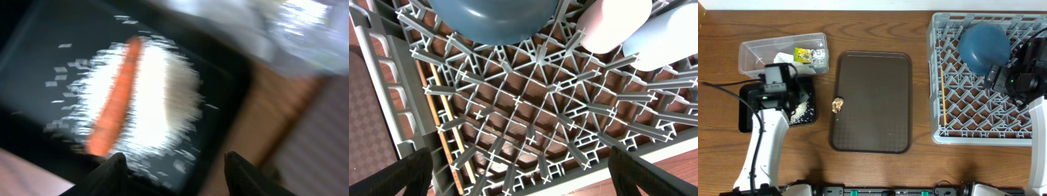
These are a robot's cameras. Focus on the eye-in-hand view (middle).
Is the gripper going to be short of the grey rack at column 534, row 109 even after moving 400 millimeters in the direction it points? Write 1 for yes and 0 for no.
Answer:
0
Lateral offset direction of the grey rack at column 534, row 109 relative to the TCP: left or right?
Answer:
Pretty sure it's right.
